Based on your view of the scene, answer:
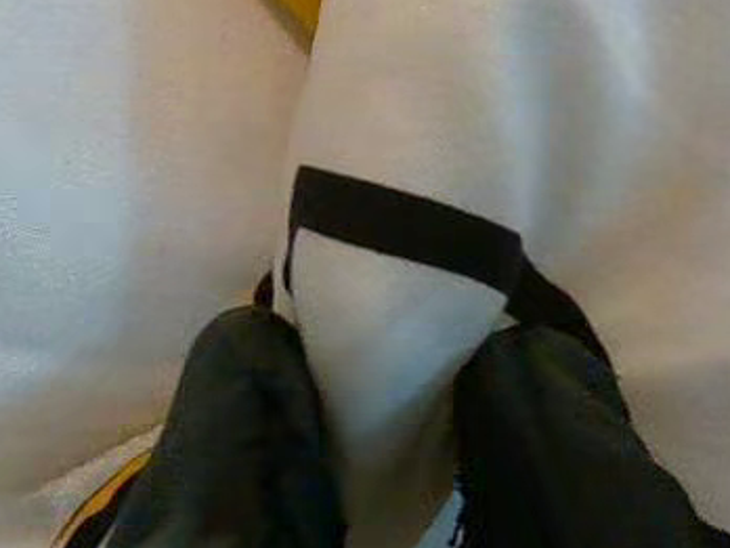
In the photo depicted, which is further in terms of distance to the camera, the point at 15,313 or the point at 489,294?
the point at 15,313

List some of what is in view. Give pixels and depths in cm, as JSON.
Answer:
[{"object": "blanket", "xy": [529, 101], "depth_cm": 7.8}]

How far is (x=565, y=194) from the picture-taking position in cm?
8.5

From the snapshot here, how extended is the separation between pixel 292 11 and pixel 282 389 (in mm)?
48

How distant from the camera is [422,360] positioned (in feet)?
0.246

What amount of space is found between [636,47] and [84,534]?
0.076m

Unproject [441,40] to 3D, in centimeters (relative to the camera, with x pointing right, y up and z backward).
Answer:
(0.7, 2.0, -7.5)

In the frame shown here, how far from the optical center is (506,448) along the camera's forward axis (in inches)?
2.67

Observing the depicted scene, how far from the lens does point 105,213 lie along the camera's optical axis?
0.099 metres

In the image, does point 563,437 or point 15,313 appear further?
point 15,313

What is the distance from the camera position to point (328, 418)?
76 millimetres

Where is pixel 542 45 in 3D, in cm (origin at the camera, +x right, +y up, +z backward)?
(1.6, 2.0, -7.7)

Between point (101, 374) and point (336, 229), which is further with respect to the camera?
point (101, 374)

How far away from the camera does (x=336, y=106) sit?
0.253ft

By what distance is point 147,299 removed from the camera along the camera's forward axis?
10.4 centimetres

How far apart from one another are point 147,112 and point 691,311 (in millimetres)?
64

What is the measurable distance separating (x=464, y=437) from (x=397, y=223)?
19 mm

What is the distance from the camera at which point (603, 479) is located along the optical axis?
0.216 ft
